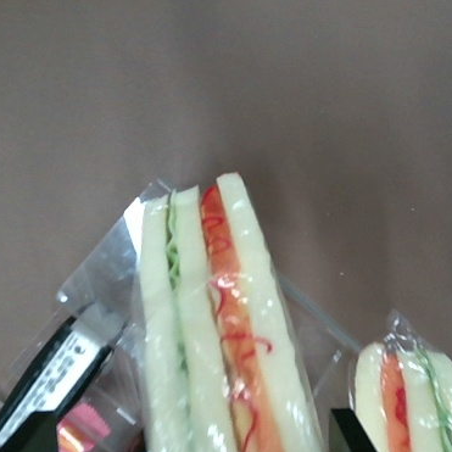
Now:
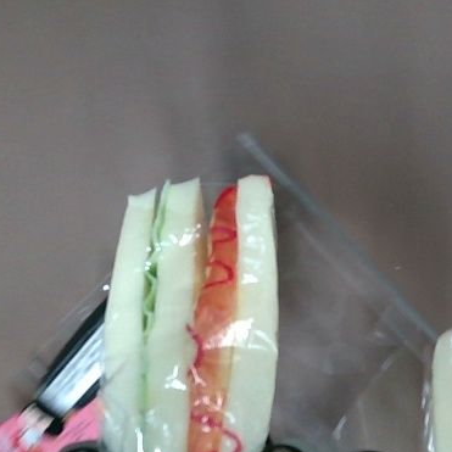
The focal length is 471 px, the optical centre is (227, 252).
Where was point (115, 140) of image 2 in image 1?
[54, 175]
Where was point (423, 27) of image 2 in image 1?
[342, 40]
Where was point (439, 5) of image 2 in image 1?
[355, 18]
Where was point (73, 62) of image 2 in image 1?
[5, 102]
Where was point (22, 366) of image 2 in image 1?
out of view
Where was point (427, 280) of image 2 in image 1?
[370, 282]
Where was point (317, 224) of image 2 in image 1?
hidden
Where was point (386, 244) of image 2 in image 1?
[328, 251]
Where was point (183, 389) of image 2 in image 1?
moved
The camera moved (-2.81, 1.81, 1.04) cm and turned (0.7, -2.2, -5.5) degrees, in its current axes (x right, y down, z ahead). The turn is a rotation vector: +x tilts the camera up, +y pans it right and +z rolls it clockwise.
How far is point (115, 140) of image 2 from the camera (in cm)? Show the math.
Same point in image 1: (54, 175)
Lens distortion: small
With the camera's turn undone = (54, 175) rotated by (-0.7, 2.2, 5.5) degrees = (82, 167)
Shift in x = 82 - 115 = -33 px
Pixels from centre = 82 - 227 = -145 px
Depth = (focal length * move right - pixels from centre * move ahead) / shift = (471 * (-2.81) - (-145) * 1.04) / (-33) = (-1323.51 - (-150.8)) / (-33) = -1172.71 / (-33) = 35.5 cm
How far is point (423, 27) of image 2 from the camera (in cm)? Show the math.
Same point in image 1: (342, 40)
Lens distortion: small
With the camera's turn undone = (342, 40) rotated by (-0.7, 2.2, 5.5) degrees = (380, 57)
Shift in x = 380 - 423 = -43 px
Pixels from centre = 380 - 227 = 153 px
Depth = (focal length * move right - pixels from centre * move ahead) / shift = (471 * (-2.81) - 153 * 1.04) / (-43) = (-1323.51 - 159.12) / (-43) = -1482.63 / (-43) = 34.5 cm
